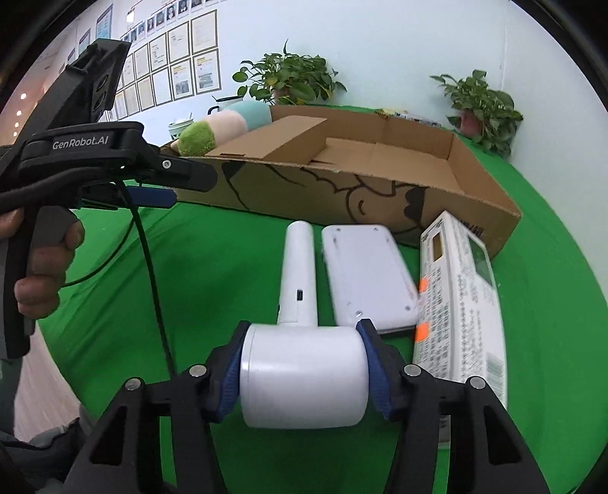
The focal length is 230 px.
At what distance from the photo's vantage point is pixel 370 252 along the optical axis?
0.613 feet

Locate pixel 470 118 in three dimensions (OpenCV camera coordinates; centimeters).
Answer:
(77.2, -66.6, 69.3)

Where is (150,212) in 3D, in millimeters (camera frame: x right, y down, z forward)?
(-222, -75, 279)

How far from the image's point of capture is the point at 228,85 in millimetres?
1177

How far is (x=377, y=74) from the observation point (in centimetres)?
87.4

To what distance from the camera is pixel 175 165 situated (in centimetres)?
11.5

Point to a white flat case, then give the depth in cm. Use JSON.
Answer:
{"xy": [366, 277], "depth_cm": 16.9}

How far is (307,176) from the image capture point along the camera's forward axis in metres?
0.205

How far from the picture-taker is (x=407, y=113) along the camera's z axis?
962 millimetres

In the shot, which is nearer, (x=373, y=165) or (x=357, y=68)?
(x=373, y=165)

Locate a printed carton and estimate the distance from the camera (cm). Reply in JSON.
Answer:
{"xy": [459, 300], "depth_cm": 11.4}

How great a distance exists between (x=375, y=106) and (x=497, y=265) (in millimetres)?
1194

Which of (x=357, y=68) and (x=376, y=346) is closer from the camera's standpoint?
(x=376, y=346)

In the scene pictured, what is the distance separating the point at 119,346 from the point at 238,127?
32.7 cm

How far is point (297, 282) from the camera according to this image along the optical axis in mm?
150

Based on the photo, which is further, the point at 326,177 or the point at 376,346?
the point at 326,177

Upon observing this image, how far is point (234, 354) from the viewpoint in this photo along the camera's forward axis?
86 millimetres

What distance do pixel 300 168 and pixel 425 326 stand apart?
16.7 centimetres

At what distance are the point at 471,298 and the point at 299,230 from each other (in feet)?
0.463
